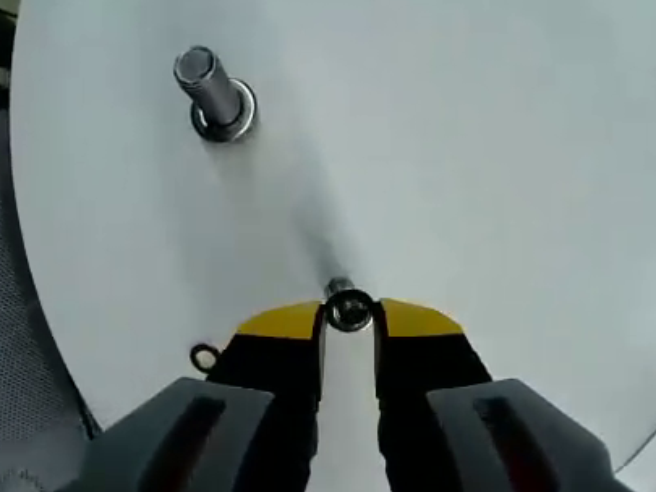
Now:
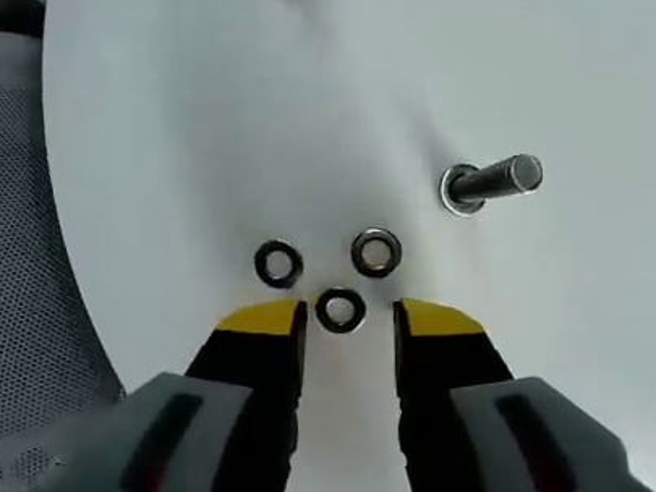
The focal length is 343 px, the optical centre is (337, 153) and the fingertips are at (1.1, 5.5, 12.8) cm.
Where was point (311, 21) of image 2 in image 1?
[231, 168]
